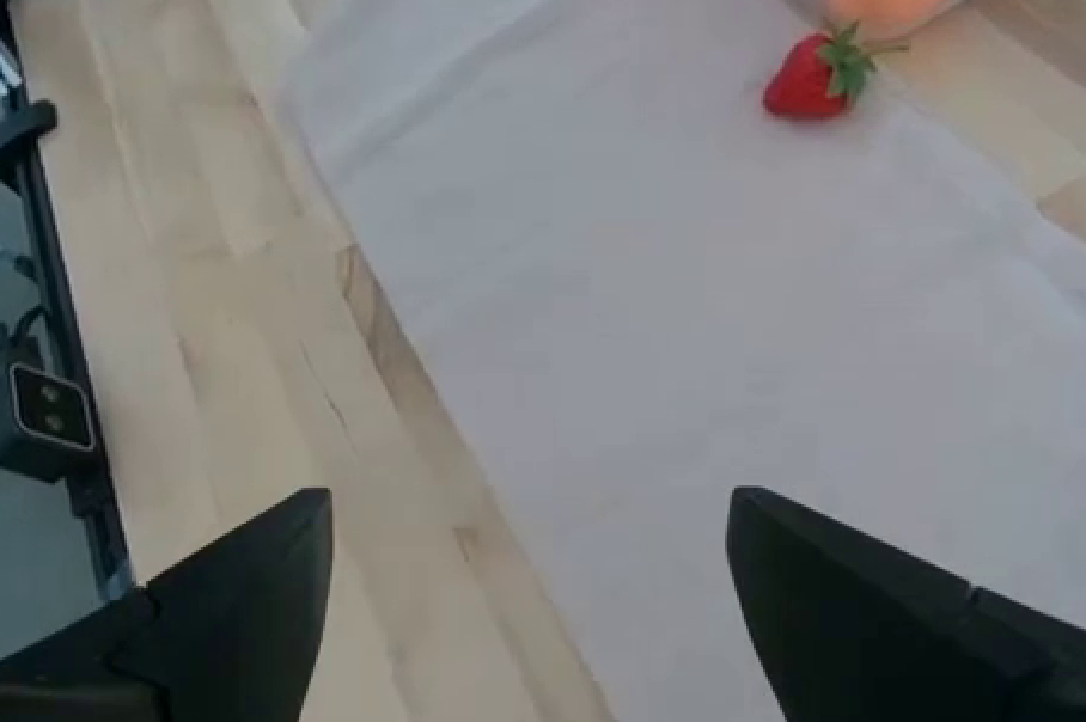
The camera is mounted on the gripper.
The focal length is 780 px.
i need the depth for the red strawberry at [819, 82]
31.6 centimeters.

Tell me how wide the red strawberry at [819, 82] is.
Close to 3.1 centimeters.

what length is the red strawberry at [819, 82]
4.6 centimeters, roughly.

